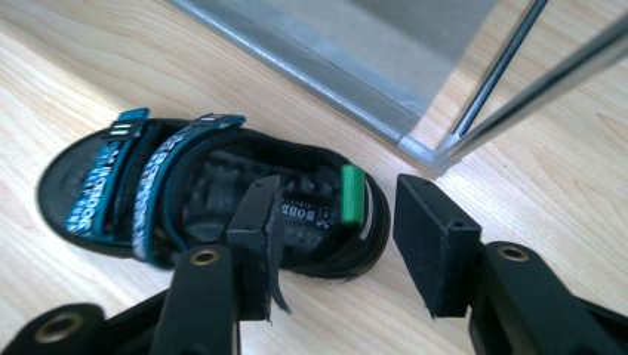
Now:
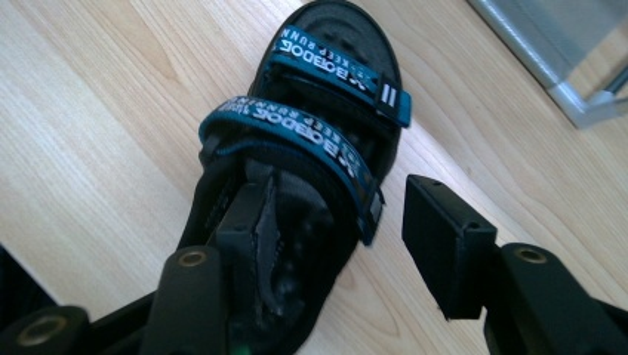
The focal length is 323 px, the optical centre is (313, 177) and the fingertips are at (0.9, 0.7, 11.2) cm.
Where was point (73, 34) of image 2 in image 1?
out of view
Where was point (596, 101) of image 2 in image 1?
[444, 146]
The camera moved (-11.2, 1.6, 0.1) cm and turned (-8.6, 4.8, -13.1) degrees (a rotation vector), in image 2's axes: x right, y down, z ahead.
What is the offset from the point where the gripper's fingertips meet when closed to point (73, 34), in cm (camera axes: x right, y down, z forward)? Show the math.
Same point in image 1: out of view, so can't triangulate
Estimated depth ≈ 17.6 cm
Right of the camera ≈ -13.2 cm
Down from the camera ≈ -7.9 cm
From the fingertips = (right, down, depth) − fingertips = (-13.2, -7.9, 17.6) − (0.9, 0.7, 11.2) = (-14.1, -8.6, 6.4) cm
Would closing now pinch that exact spot? no
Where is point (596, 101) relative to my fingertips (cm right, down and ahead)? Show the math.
Same point in image 1: (444, 146)
Lens distortion: small
With the camera's turn undone = (444, 146) rotated by (8.6, -4.8, 13.1) degrees = (425, 126)
Parallax in x = 425 − 596 = -171 px
Pixels from centre = 425 − 313 = 112 px
Depth = (focal length × move right − pixels from centre × move ahead) / parallax = (323 × (-11.2) − 112 × 0.1) / (-171) = (-3617.6 − 11.2) / (-171) = -3628.8 / (-171) = 21.2 cm
Right of the camera = (x − centre x) × depth / focal length = (596 − 313) × 21.2 / 323 = 18.6 cm
Down from the camera = (y − centre y) × depth / focal length = (101 − 177) × 21.2 / 323 = -5.0 cm
From the fingertips = (right, down, depth) − fingertips = (18.6, -5.0, 21.2) − (0.9, 0.7, 11.2) = (17.7, -5.7, 10.0) cm
Would closing now pinch that exact spot? no
